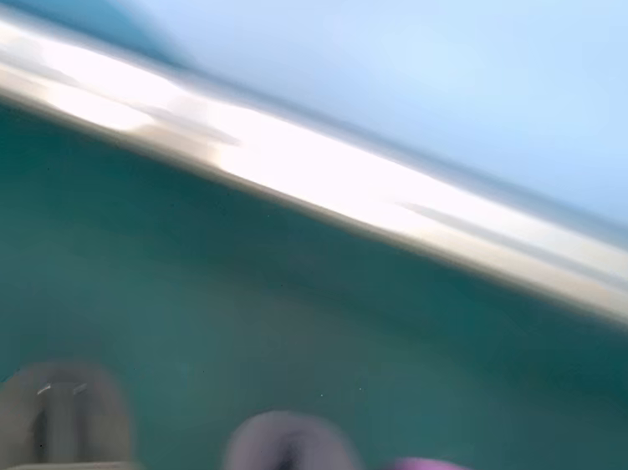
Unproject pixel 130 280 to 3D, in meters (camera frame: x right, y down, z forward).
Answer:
(-0.119, 0.029, 0.345)

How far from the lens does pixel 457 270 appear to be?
1.559ft

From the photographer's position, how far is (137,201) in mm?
371

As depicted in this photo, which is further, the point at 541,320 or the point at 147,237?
the point at 541,320

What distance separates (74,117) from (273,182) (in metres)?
0.121

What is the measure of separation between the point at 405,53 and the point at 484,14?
38 mm

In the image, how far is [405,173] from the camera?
36.4 centimetres

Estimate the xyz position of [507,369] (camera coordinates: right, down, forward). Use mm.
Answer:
(126, 90, 454)

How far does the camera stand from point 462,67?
33.1cm

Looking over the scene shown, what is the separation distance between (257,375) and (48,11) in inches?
9.71

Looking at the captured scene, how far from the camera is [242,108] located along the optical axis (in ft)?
1.082

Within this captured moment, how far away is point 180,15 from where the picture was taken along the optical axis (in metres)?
0.309

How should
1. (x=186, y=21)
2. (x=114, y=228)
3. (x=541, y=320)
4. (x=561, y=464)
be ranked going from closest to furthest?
(x=186, y=21), (x=114, y=228), (x=561, y=464), (x=541, y=320)

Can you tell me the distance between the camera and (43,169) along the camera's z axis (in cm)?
34.8

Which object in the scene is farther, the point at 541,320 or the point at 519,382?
the point at 541,320

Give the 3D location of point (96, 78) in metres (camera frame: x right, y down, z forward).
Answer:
(-0.120, -0.081, 0.291)

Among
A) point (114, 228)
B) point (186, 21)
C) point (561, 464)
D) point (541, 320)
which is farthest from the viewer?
point (541, 320)

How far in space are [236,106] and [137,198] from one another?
9.9cm

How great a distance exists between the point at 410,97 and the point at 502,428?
22.1cm

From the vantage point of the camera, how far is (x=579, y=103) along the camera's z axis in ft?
1.134

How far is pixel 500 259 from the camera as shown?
1.244 ft

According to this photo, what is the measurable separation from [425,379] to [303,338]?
89 mm

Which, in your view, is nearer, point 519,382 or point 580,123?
point 580,123
